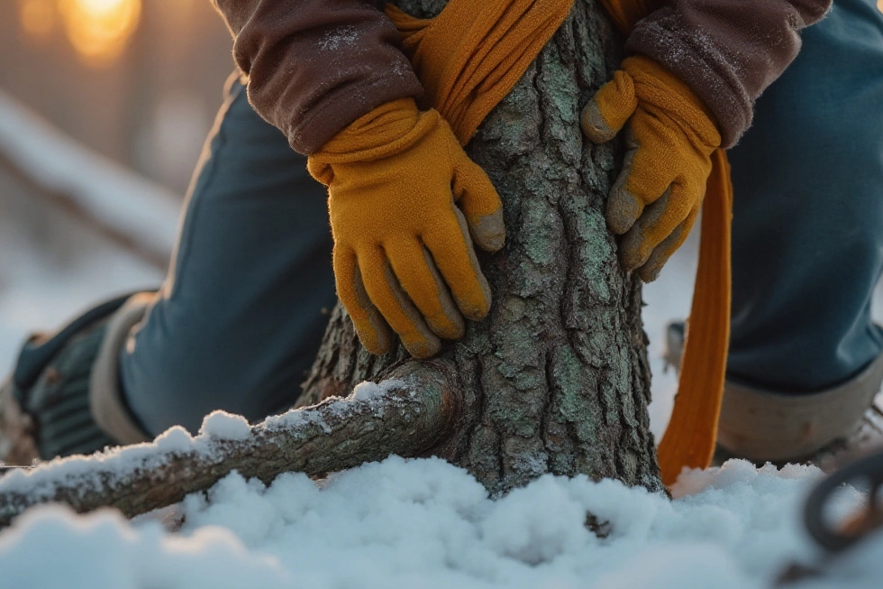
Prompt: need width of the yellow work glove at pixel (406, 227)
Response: 0.128 meters

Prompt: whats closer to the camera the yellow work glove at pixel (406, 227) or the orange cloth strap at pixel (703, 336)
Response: The yellow work glove

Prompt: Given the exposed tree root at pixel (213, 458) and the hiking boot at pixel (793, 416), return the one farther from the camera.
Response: The hiking boot

